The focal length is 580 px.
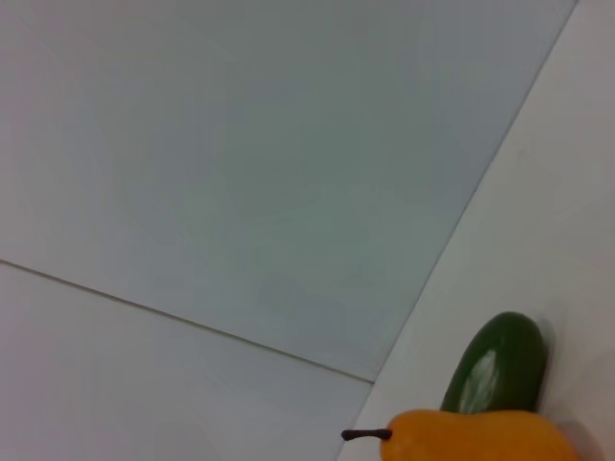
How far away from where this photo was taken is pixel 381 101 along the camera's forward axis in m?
0.444

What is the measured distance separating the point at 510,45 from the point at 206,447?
487mm

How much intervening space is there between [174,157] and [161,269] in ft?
0.353

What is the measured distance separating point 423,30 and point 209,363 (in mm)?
357

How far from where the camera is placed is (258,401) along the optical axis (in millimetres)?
588

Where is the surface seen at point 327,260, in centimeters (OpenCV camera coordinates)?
(1.2, 2.5, 50.7)

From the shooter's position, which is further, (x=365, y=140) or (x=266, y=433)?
(x=266, y=433)

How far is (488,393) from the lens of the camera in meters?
0.254

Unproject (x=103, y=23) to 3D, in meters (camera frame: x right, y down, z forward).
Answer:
(-0.152, -0.151, 0.423)

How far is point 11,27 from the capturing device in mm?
430

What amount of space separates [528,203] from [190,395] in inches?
15.20

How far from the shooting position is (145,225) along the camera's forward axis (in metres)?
0.496

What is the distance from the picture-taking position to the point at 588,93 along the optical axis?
0.337 metres

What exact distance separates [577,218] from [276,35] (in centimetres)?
24.7

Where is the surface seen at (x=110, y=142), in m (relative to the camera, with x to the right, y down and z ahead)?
(-0.161, -0.071, 0.463)

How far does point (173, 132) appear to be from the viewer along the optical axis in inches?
17.94

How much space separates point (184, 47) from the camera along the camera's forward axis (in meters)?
0.429

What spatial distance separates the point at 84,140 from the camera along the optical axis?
46.3 centimetres

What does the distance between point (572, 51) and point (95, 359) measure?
0.488 metres
